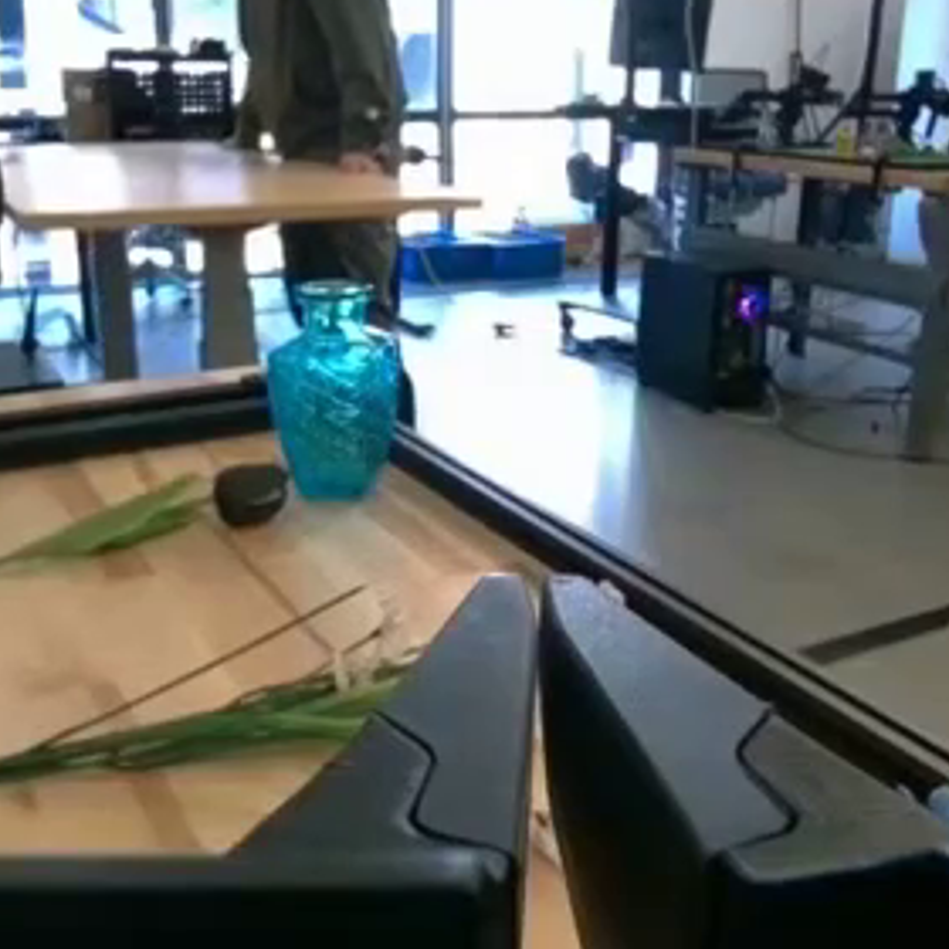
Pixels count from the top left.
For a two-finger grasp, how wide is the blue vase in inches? 2.9 in
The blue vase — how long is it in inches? 5.1 in
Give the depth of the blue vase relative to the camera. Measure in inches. 25.1 in
